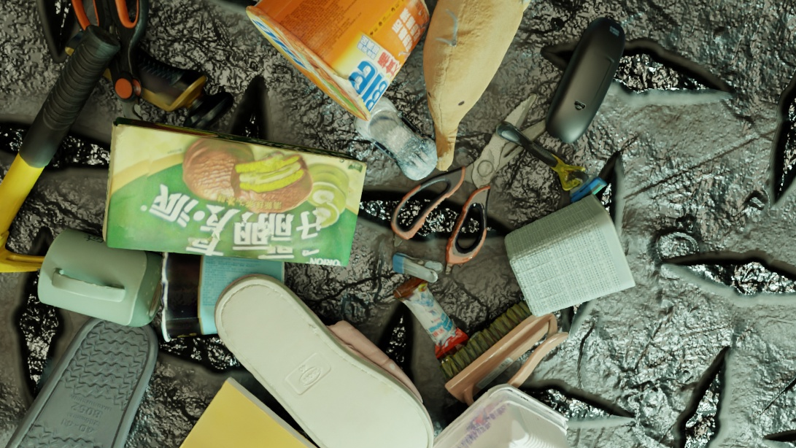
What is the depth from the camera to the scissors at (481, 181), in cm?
74.0
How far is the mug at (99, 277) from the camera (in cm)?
68.7
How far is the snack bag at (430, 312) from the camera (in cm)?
76.8
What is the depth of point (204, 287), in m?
0.653
